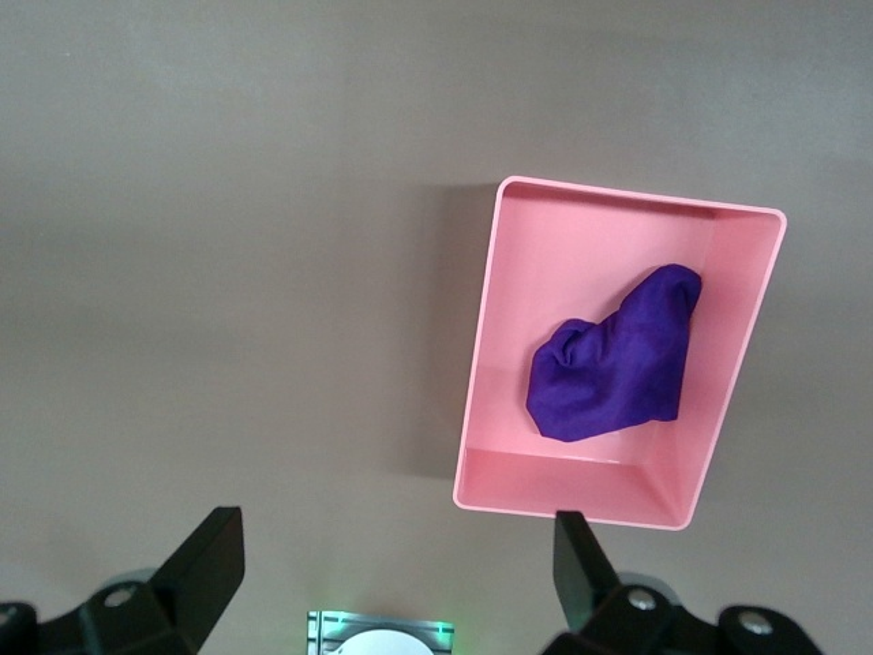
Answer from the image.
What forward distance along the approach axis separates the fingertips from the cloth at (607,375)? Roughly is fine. Along where the gripper points, the separation between its tips and the cloth at (607,375) is 37 cm.
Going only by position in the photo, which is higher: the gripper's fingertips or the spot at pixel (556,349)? In the photo, the spot at pixel (556,349) appears higher than the gripper's fingertips.
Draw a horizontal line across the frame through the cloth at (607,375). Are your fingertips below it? Yes.
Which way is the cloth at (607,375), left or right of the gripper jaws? From the hand's current position, the cloth at (607,375) is to the right.
